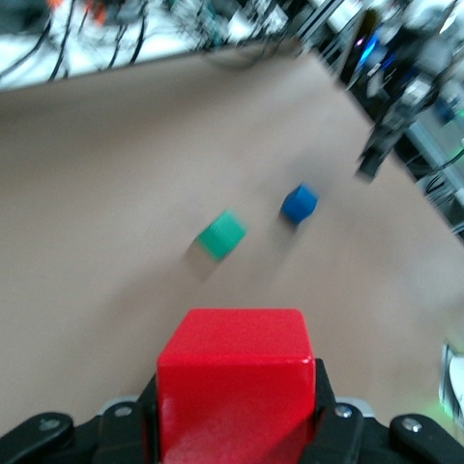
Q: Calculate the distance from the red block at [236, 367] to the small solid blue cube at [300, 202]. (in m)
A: ~0.63m
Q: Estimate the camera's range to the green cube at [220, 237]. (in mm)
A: ~570mm
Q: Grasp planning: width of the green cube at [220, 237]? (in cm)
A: ~5cm
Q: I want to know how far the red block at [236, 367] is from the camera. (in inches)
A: ~5in
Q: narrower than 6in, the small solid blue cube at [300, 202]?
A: yes
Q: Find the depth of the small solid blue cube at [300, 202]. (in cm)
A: ~73cm
